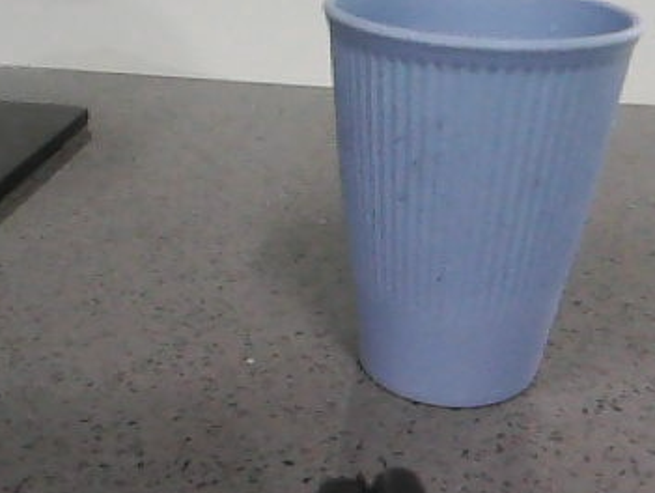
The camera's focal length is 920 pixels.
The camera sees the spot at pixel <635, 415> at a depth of twenty-six centimetres.
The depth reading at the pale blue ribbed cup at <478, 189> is twenty-two centimetres.
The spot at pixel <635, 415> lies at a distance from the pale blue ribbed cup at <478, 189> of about nine centimetres.
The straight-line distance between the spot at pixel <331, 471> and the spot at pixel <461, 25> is fourteen centimetres.
